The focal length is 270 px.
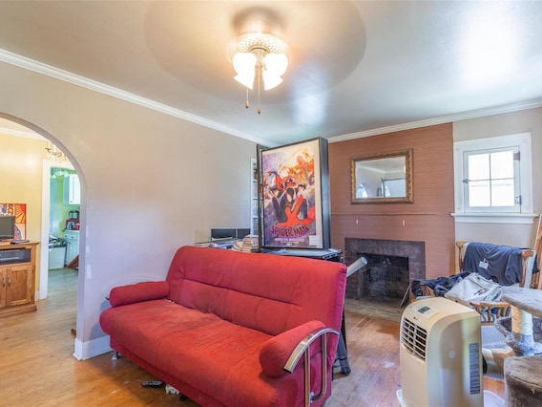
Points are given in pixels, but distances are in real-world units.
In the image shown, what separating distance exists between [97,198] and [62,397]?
158 cm

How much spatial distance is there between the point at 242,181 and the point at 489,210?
3.26m

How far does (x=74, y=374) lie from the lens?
7.66ft

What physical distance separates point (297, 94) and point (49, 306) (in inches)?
177

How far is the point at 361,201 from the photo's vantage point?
4.13m

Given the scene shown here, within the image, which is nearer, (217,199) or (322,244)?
(322,244)

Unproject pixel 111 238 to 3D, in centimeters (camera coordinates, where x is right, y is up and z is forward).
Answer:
(-156, -34, 278)

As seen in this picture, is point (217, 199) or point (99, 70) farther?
point (217, 199)

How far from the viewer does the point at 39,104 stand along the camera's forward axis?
7.89 ft

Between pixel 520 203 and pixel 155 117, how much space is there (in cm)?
424

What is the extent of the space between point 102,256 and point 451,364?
9.44 ft

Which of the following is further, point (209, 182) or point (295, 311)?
point (209, 182)

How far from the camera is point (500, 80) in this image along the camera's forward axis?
2.44 m

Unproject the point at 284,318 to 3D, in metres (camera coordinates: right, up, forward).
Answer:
(0.11, -0.85, 2.03)

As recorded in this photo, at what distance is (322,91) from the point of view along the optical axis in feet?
9.00

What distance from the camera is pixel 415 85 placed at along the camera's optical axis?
2577 millimetres

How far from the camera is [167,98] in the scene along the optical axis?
304 centimetres

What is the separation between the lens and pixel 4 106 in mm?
2237

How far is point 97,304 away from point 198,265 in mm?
978

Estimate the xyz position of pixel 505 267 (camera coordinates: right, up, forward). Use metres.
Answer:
(2.36, -0.65, 2.65)

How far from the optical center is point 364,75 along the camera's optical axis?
2.42 meters

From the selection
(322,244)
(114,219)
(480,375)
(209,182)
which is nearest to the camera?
(480,375)

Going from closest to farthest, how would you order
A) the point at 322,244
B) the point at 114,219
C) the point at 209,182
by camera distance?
the point at 322,244 → the point at 114,219 → the point at 209,182
